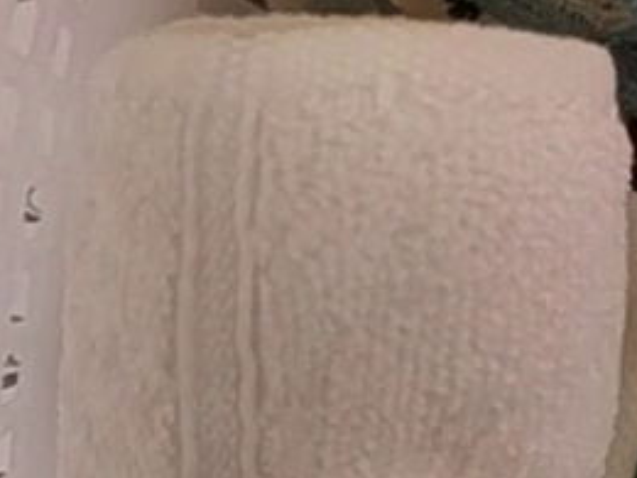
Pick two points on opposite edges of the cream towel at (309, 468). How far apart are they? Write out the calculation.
Physical size ≈ 6.3 cm
Opposite edges: (62, 463), (601, 476)
Size in pixels = sqrt((601 - 62)^2 + (476 - 463)^2) = 539 px
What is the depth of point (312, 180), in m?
0.078
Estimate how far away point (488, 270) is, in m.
0.081
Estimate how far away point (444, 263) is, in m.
0.080
